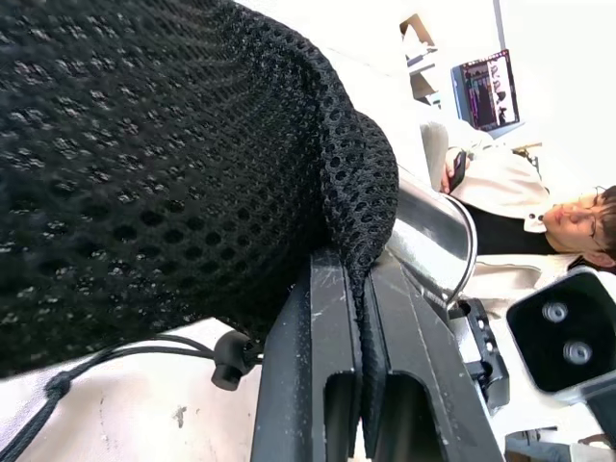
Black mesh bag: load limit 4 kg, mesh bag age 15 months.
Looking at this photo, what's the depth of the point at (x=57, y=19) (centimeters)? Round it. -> Approximately 6 cm.
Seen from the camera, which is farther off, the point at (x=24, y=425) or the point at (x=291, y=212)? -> The point at (x=24, y=425) is the more distant one.
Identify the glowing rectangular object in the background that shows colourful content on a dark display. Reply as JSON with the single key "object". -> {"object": "computer monitor"}
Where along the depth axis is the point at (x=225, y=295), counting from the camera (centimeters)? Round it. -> The depth is 7 cm.
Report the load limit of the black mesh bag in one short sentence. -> The black mesh bag has a load limit of 4 kg.
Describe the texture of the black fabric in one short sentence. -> The black fabric is a mesh covered with small holes.
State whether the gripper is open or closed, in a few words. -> Closed on black mesh fabric.
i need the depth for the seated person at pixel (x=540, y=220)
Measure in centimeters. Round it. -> Maybe 97 cm.
